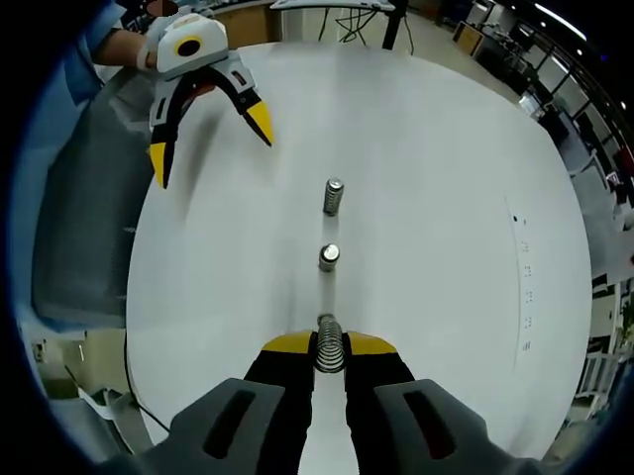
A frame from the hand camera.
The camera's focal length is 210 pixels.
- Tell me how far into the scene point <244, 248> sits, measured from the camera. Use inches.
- ~8.1 inches
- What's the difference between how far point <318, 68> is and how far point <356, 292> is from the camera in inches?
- ~4.0 inches
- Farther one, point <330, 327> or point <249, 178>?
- point <249, 178>
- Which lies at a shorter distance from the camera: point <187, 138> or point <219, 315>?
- point <219, 315>
